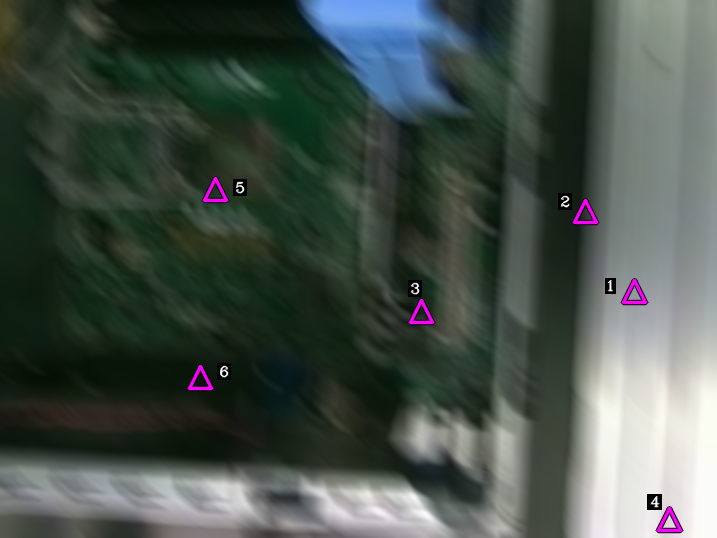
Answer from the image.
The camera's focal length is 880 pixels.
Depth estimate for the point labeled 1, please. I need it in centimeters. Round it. 46
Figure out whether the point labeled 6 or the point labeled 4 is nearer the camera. point labeled 6
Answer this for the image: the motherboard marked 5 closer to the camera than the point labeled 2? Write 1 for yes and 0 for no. 0
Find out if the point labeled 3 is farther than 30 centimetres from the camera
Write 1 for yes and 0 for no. 1
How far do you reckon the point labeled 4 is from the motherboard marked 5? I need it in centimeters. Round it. 30
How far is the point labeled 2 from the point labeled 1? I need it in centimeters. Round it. 19
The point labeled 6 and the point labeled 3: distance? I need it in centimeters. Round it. 12
